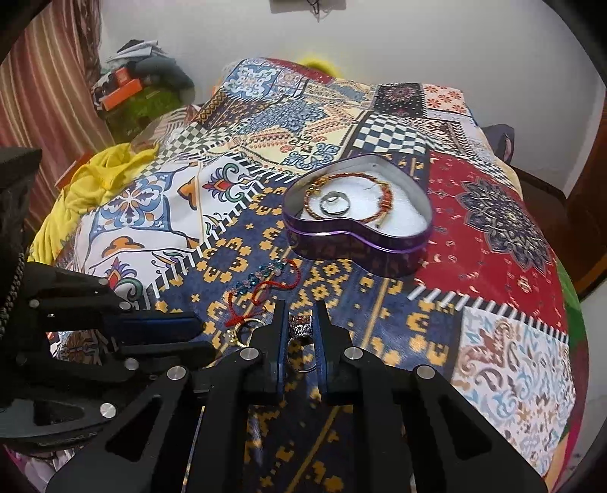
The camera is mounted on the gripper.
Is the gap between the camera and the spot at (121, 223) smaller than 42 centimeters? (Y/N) Y
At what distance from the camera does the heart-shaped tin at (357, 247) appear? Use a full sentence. Looking through the camera, the heart-shaped tin at (357, 247) is about 13.6 centimeters away.
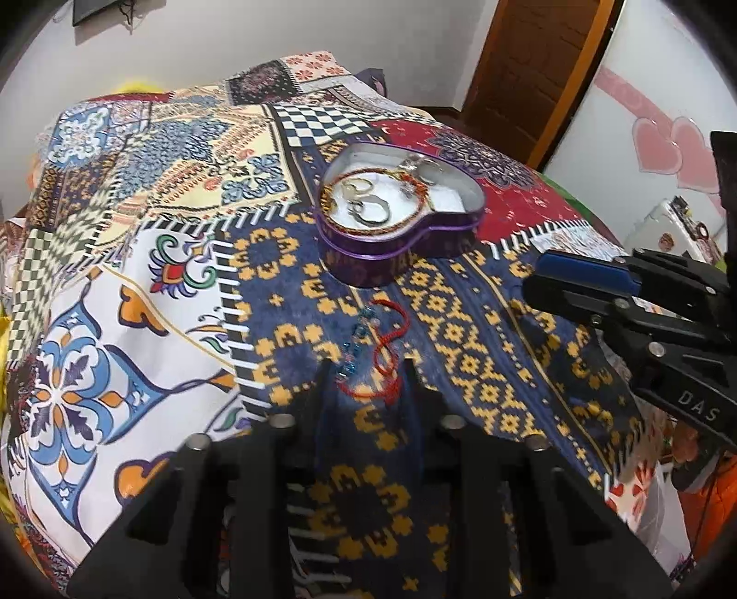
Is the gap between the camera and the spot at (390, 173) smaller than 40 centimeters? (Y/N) Y
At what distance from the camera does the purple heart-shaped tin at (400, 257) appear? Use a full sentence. Looking through the camera, the purple heart-shaped tin at (400, 257) is about 13.7 centimeters away.
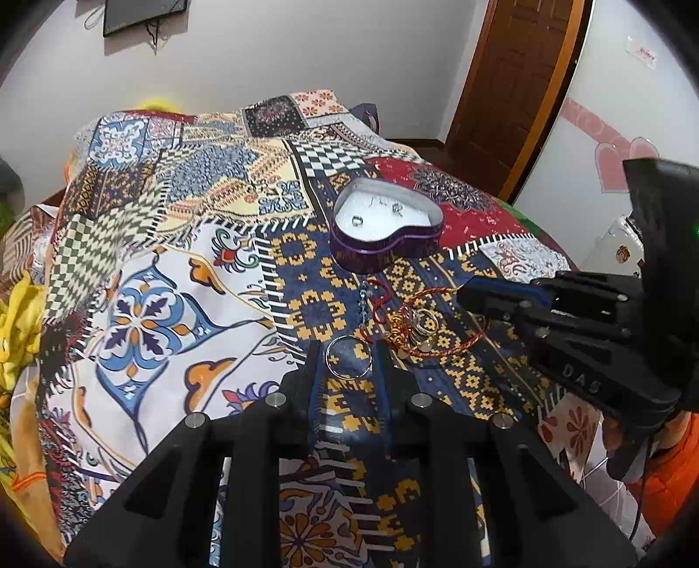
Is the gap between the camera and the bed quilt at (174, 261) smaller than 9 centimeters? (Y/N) N
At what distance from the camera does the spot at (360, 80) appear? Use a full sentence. Looking through the camera, the spot at (360, 80) is about 126.6 centimeters away.
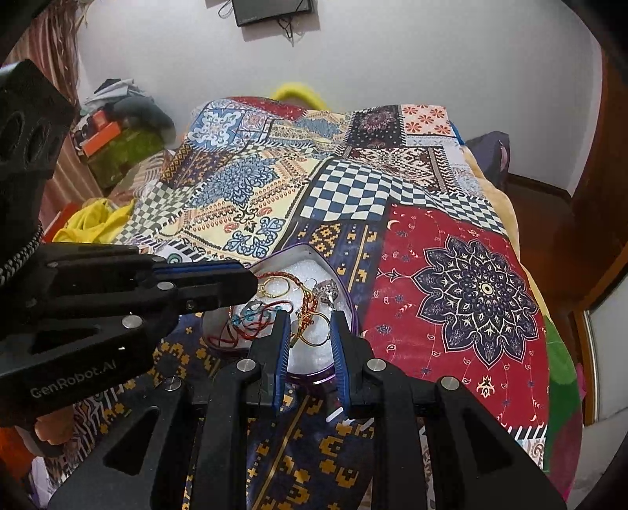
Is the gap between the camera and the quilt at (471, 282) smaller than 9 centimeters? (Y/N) N
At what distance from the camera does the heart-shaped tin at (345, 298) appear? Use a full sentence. Looking through the camera, the heart-shaped tin at (345, 298) is about 13.8 centimeters away.
